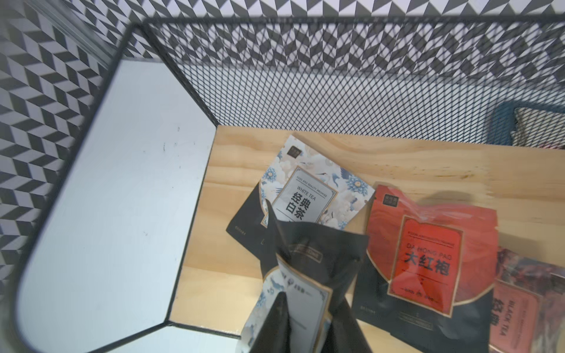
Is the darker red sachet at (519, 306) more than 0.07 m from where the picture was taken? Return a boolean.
true
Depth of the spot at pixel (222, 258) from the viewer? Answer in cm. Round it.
15 cm
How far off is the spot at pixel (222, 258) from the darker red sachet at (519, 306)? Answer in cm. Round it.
19 cm
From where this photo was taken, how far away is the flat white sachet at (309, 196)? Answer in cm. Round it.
15 cm
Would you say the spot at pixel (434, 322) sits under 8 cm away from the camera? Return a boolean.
false
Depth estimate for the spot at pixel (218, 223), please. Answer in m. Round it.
0.16 m
